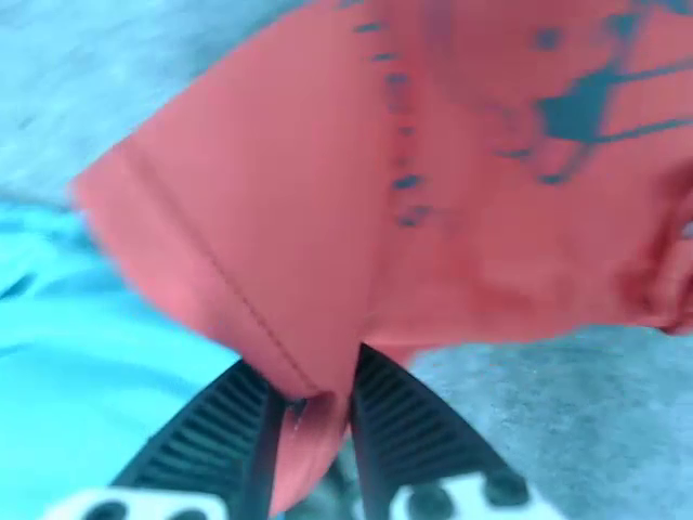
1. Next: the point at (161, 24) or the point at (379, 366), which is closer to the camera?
The point at (379, 366) is in front.
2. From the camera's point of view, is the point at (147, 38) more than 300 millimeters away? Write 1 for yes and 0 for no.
0
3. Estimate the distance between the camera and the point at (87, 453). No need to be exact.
166 millimeters from the camera.
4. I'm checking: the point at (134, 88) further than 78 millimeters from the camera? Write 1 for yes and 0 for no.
1
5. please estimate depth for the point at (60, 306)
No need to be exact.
Estimated at 182 millimeters.
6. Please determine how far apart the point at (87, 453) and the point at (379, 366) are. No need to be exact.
That's roughly 116 millimeters.
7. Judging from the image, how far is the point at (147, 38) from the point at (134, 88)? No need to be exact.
Approximately 18 millimeters.
